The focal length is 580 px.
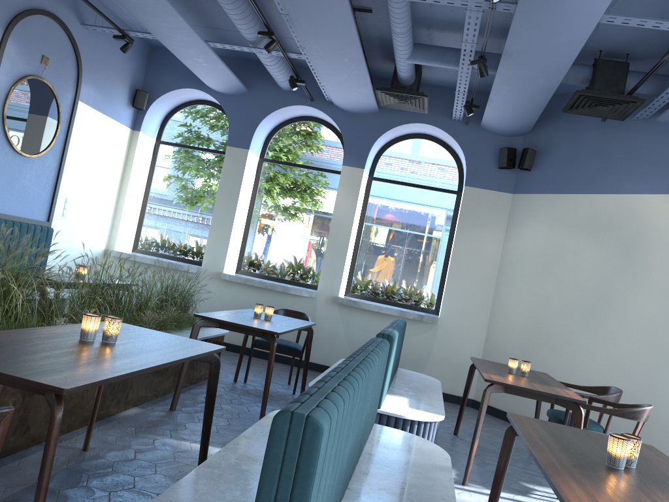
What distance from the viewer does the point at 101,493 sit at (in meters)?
2.82

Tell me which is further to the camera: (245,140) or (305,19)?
(245,140)

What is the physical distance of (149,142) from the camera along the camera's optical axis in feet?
27.5

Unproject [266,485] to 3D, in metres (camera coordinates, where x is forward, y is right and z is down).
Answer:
(1.30, -0.15, 0.52)

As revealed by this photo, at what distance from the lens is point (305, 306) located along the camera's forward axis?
7519 mm

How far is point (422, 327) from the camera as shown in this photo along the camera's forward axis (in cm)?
726

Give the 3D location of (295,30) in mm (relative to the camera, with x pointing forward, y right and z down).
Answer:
(5560, -373, -2116)

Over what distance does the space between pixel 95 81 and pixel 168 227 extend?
2258 millimetres

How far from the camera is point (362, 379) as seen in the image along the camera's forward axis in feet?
6.75

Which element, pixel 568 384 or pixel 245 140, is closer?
pixel 568 384

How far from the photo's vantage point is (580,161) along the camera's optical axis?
6521mm

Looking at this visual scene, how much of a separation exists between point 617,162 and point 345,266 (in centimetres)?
337

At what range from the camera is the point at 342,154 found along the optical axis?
8091mm

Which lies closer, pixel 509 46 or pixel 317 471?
pixel 317 471

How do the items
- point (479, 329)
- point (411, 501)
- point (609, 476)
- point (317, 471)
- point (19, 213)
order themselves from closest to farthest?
point (317, 471) < point (609, 476) < point (411, 501) < point (19, 213) < point (479, 329)

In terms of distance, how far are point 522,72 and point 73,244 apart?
5.59 m

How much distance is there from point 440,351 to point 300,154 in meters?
3.31

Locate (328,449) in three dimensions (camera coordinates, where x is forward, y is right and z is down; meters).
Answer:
(1.41, -0.02, 0.48)

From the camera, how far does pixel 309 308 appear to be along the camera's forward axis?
296 inches

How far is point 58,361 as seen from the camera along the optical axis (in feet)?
7.01

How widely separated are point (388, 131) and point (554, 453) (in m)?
5.76

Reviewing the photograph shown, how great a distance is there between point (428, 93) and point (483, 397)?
455 cm

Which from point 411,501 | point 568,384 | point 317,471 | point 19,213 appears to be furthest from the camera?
point 19,213
